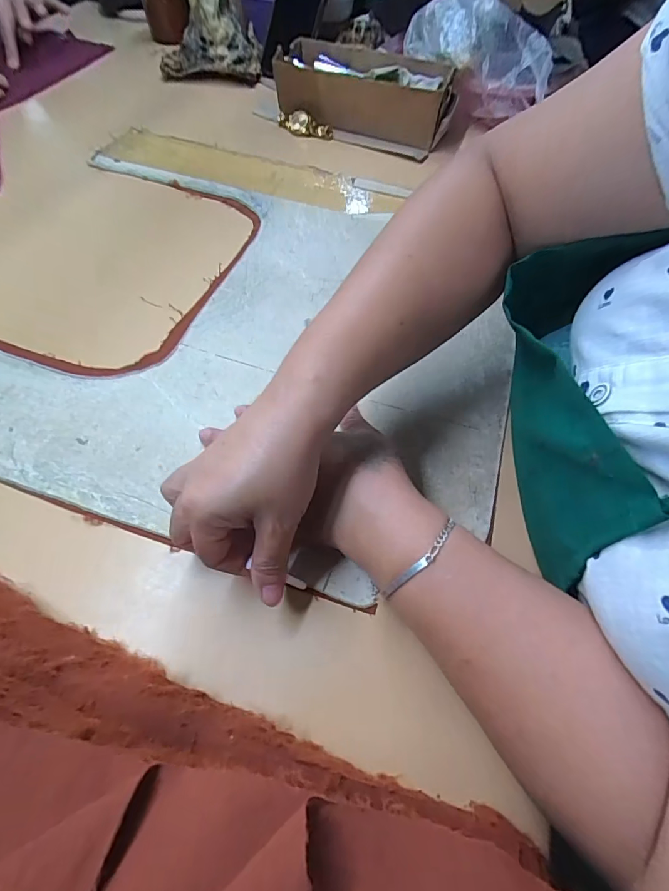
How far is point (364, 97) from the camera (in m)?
0.521
